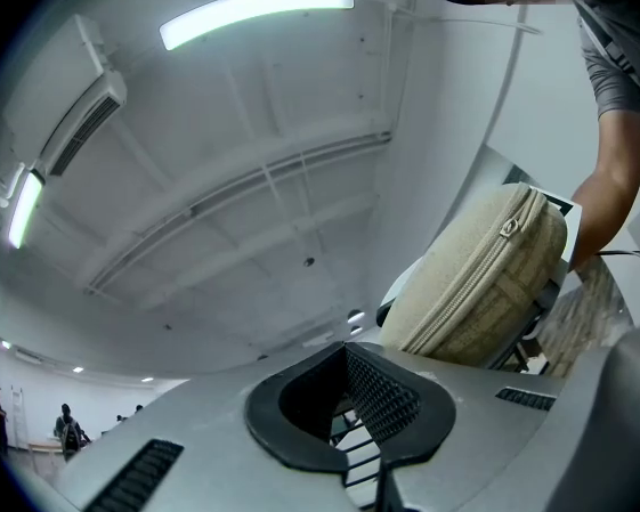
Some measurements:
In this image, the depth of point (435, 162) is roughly 1.91 m.
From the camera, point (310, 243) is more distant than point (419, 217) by 1.36 m.
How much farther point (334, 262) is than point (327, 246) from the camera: 0.75 m.
